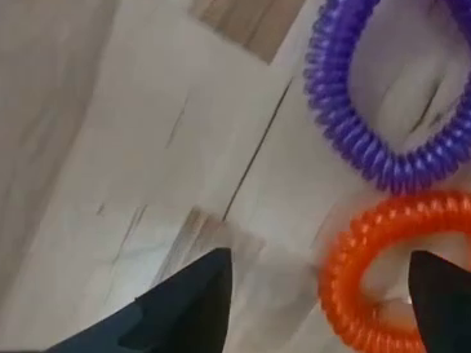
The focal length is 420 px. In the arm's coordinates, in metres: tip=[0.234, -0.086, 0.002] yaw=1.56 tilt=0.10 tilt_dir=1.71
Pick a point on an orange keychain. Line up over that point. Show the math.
Orange keychain: pixel (355, 255)
Going straight down, the gripper lands at: (330, 272)
Gap right in the image ≈ 0.005 m
Gap up in the image ≈ 0.007 m
Image right, in the arm's axes = (cos(yaw), sin(yaw)) = (cos(1.56), sin(1.56)) = (0.011, 1.000)
Image up, in the arm's axes = (-sin(yaw), cos(yaw)) = (-1.000, 0.011)
Move = gap right × image right + gap up × image up = 0.005 × (0.011, 1.000) + 0.007 × (-1.000, 0.011) = (-0.007, 0.005) m
Goal = tip + move = (0.234, -0.086) + (-0.007, 0.005) = (0.227, -0.081) m
Length of the move = √((-0.007)² + 0.005²) = 0.009 m
Lined up before moving (within 0.02 m)? 0.009 < 0.02, so yes
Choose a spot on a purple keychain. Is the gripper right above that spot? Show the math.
Purple keychain: pixel (416, 76)
Going straight down, the gripper lands at: (330, 272)
Gap right in the image ≈ 0.017 m
Gap up in the image ≈ 0.049 m
Image right, in the arm's axes = (cos(yaw), sin(yaw)) = (cos(1.56), sin(1.56)) = (0.011, 1.000)
Image up, in the arm's axes = (-sin(yaw), cos(yaw)) = (-1.000, 0.011)
Move = gap right × image right + gap up × image up = 0.017 × (0.011, 1.000) + 0.049 × (-1.000, 0.011) = (-0.049, 0.018) m
Goal = tip + move = (0.234, -0.086) + (-0.049, 0.018) = (0.185, -0.068) m
Length of the move = √((-0.049)² + 0.018²) = 0.052 m
Lined up (within 0.02 m)? 0.052 ≥ 0.02, so no
